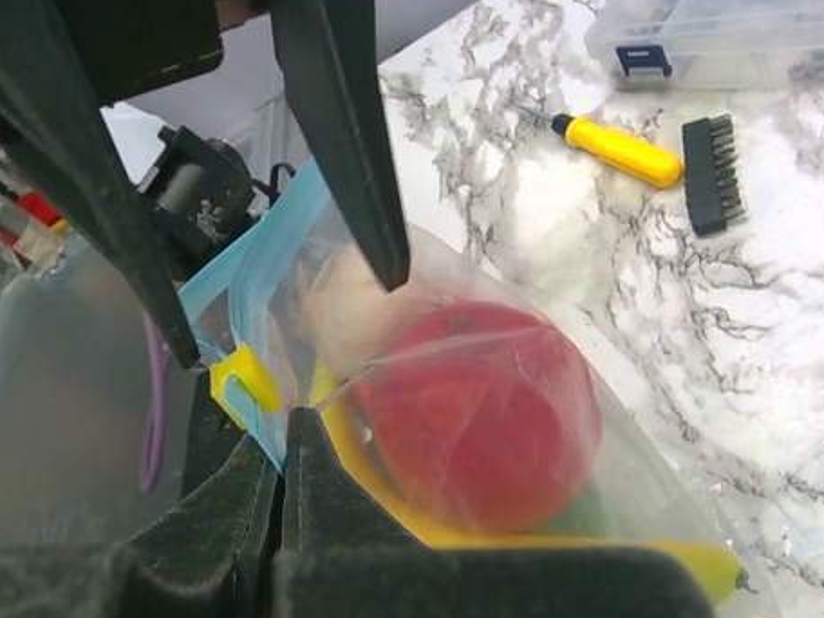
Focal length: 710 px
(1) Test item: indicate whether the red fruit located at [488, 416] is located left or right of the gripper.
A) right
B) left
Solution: A) right
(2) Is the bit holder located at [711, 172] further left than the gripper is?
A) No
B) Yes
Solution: A) No
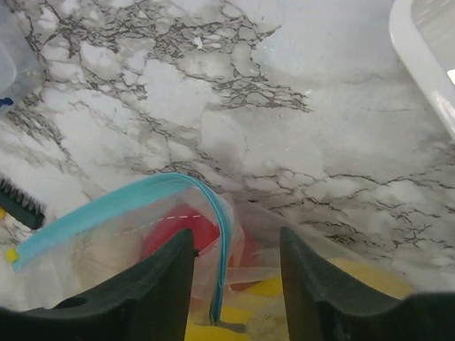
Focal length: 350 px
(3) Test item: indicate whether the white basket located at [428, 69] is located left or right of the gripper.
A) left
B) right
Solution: B) right
